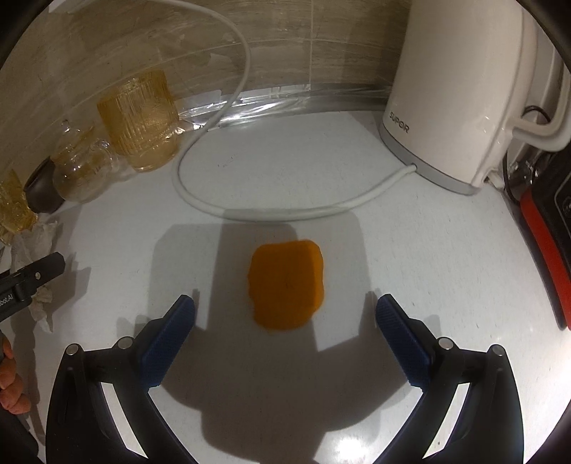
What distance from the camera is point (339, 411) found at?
80mm

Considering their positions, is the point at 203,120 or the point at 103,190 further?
the point at 203,120

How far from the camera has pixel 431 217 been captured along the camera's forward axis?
148 millimetres

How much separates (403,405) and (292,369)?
0.066 m

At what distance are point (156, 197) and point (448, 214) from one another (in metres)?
0.250

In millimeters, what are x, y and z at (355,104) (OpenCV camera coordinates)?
(96, -176, 249)

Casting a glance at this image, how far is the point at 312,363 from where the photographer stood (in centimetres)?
9.5

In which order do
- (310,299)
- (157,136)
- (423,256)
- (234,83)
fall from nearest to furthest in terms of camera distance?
(310,299)
(423,256)
(157,136)
(234,83)

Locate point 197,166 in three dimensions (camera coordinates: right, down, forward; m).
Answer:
(-0.078, -0.061, 0.180)

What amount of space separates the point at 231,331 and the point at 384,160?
0.193 metres

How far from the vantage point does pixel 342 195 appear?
0.519 feet

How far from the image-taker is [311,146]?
0.196m

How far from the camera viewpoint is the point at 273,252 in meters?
0.117

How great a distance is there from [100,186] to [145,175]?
0.059 m

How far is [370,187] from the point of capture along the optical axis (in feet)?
0.538

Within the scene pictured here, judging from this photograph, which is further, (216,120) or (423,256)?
(216,120)

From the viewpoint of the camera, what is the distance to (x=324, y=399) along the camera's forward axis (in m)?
0.084
